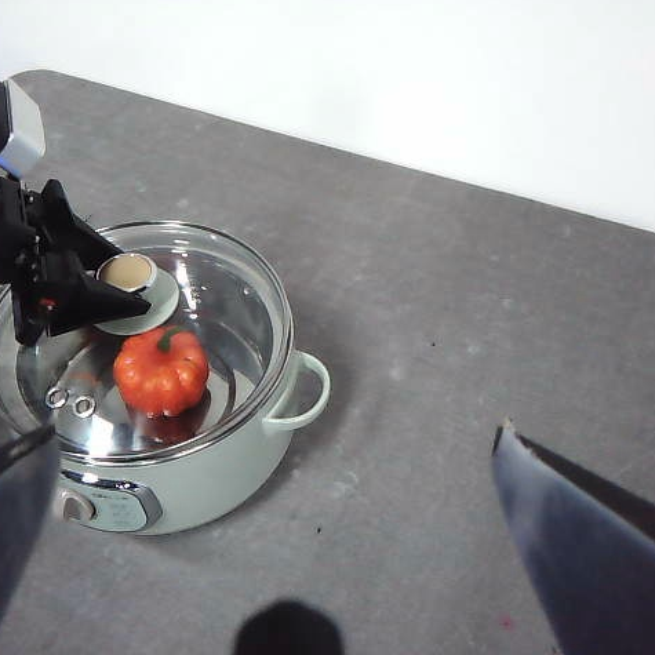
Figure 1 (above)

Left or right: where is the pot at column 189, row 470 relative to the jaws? Left
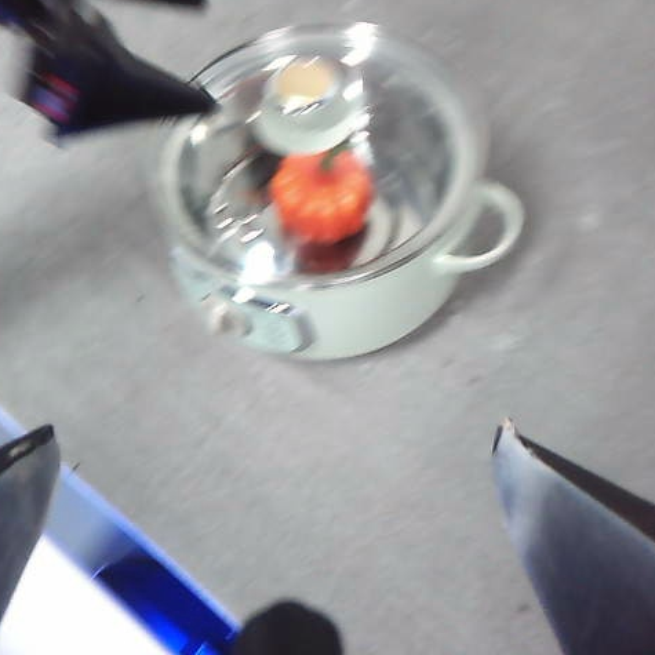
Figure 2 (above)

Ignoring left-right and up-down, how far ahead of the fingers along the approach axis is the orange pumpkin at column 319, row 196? Around 356 mm
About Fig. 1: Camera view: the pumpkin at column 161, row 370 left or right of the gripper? Left
